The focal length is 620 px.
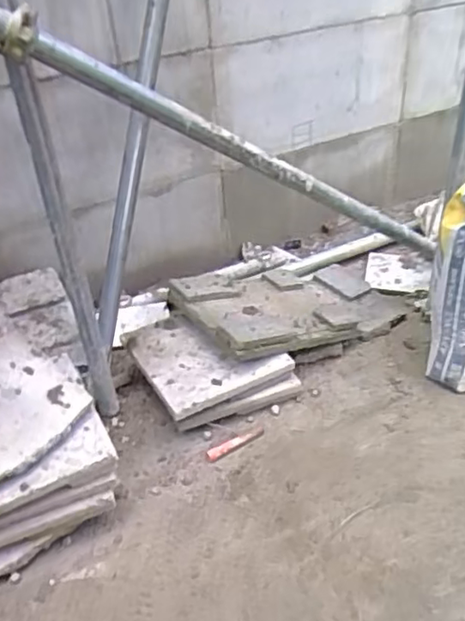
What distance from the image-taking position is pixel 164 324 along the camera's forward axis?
1.662m

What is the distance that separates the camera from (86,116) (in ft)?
5.369

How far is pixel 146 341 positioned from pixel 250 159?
551 mm

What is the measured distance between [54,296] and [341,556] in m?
0.995

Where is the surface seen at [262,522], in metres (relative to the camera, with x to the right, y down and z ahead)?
(0.063, 0.440, 1.261)

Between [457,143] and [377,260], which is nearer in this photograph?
[457,143]

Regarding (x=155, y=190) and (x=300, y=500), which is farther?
(x=155, y=190)

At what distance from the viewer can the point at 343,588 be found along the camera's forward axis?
44.25 inches

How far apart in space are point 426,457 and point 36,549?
848mm

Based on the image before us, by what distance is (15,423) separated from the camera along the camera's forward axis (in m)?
1.189

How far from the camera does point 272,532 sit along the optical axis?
124.1 cm

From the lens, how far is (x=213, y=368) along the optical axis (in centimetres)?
150.6

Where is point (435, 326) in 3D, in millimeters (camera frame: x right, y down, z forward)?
(505, 41, 1525)

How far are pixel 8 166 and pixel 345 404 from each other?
1011 millimetres

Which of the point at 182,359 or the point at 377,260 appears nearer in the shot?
the point at 182,359

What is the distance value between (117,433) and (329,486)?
20.66 inches

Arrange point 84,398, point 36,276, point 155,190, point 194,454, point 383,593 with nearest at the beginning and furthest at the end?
point 383,593 → point 84,398 → point 194,454 → point 36,276 → point 155,190

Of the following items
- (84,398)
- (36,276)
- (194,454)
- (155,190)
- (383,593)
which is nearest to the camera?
(383,593)

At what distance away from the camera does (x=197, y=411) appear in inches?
57.17

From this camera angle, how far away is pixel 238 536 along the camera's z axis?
1233 mm

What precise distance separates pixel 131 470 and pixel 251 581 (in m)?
0.389

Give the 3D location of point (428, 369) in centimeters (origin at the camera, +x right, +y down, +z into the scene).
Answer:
(49.7, 15.0, 154.6)

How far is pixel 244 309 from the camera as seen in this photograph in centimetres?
163.3
